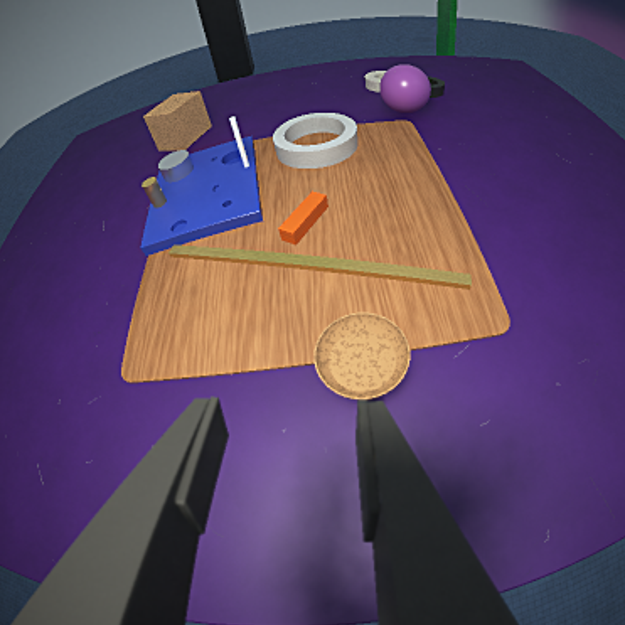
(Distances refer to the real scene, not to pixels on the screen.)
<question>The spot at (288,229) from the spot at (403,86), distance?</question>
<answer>11 in</answer>
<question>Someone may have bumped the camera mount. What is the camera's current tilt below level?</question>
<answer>56°</answer>
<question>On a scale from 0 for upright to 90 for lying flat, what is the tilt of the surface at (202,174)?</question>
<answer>90°</answer>
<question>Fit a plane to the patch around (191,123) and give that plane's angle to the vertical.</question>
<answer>0°</answer>
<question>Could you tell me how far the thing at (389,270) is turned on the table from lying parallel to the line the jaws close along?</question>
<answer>13°</answer>
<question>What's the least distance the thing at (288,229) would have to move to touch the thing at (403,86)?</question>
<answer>8 in</answer>
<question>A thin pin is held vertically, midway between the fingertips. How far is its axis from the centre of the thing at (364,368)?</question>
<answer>3 in</answer>
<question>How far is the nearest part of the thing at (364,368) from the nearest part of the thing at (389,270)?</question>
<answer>2 in</answer>
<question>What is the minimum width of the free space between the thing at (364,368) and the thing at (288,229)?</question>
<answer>4 in</answer>
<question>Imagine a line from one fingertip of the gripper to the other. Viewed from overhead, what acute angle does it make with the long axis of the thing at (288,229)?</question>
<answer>60°</answer>
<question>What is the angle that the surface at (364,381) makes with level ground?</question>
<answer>1°</answer>
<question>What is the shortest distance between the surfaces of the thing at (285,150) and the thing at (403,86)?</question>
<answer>3 in</answer>
